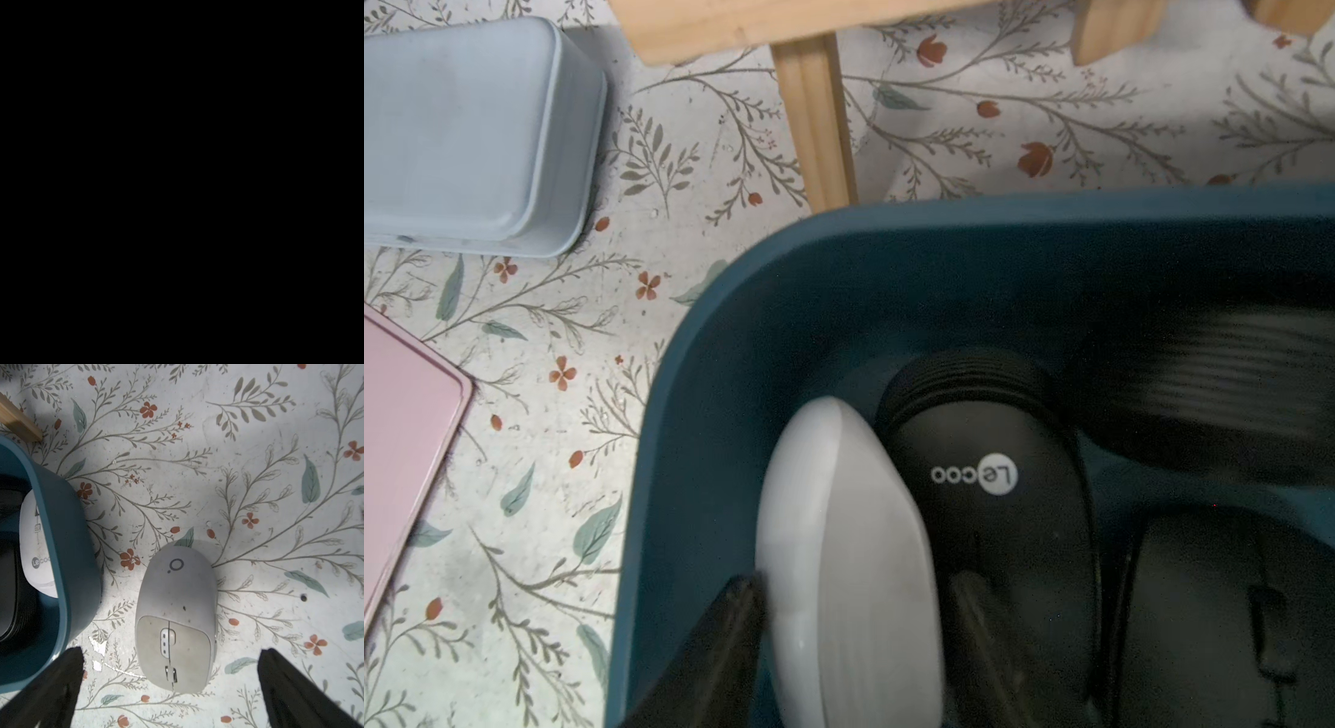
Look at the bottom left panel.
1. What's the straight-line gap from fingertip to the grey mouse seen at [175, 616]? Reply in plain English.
About 0.046 m straight-line.
